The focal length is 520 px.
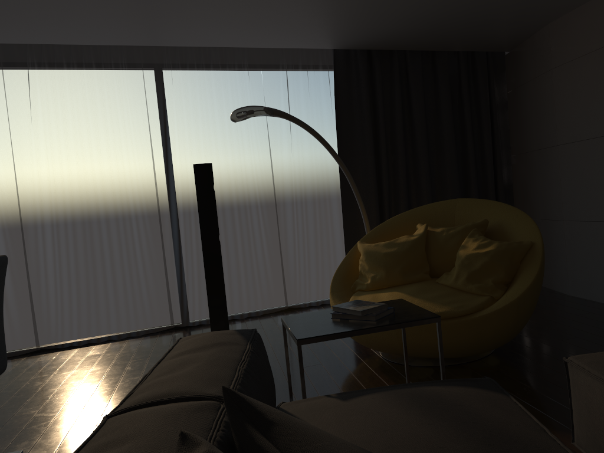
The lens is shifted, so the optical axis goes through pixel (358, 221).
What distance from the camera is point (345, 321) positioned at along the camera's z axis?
219 cm

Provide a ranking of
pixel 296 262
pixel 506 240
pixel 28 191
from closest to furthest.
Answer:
pixel 506 240, pixel 28 191, pixel 296 262

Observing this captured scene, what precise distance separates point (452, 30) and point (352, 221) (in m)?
2.00

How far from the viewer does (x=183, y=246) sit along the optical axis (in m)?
4.89

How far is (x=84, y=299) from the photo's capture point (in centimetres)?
459

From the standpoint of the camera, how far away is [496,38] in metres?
5.05

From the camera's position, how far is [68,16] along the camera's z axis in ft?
11.7

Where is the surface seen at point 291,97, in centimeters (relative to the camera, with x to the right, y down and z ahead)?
(-69, -126, 528)

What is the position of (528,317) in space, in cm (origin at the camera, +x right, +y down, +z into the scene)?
(99, 56, 305)

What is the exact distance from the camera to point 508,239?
355cm

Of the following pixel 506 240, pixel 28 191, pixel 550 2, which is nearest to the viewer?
pixel 506 240

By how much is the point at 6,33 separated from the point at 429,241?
11.2 feet

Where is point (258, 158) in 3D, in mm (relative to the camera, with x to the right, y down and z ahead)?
(-991, -616, 5123)

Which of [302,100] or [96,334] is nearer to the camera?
[96,334]

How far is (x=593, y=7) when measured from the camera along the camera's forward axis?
4.18 metres

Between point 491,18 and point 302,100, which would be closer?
point 491,18

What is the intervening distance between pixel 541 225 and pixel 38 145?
469cm

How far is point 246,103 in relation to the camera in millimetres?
5110

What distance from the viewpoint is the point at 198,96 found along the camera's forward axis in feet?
16.2

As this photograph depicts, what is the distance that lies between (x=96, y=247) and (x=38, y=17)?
1.96 meters

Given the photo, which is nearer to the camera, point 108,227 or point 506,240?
point 506,240

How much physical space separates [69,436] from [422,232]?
2.44 metres

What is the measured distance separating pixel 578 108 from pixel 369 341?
2.77m
